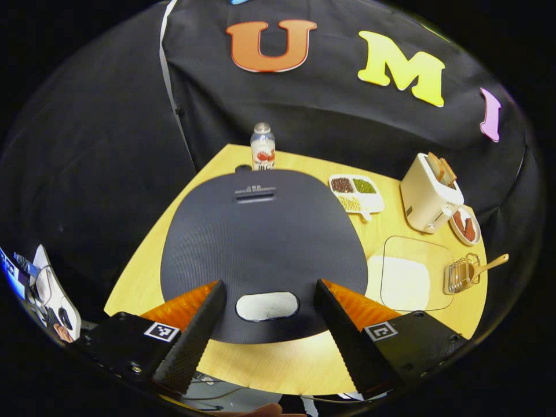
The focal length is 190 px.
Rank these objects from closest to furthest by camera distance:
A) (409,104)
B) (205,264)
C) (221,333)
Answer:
(221,333) → (205,264) → (409,104)

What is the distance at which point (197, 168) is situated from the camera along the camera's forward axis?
909 millimetres

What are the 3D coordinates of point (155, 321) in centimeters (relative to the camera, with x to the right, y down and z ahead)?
(-7.3, 7.6, 7.2)

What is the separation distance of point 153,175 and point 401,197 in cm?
97.3

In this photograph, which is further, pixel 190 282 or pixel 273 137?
pixel 273 137

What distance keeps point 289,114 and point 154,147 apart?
594 mm

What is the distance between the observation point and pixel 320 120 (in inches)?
21.41

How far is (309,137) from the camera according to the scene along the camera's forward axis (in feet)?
1.969

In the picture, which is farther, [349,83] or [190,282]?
[349,83]

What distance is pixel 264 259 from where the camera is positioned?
169 mm

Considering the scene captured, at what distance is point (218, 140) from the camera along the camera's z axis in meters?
0.696

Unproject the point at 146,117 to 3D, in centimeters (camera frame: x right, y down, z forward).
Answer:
(-54.2, -42.9, 53.3)

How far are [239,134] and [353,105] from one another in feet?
1.409

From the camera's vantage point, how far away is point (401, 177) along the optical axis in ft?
2.005

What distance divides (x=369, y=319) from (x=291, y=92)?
658 millimetres

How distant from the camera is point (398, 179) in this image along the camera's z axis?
2.035 ft

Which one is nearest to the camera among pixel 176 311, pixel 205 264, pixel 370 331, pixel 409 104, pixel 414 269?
pixel 370 331

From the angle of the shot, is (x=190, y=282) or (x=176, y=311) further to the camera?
(x=190, y=282)

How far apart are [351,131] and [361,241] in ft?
1.393

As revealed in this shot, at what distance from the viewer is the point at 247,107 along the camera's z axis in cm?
56.0

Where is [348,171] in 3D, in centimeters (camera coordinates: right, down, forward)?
(21.6, -12.8, 52.9)

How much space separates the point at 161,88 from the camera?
505 mm

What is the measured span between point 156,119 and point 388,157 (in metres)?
0.953
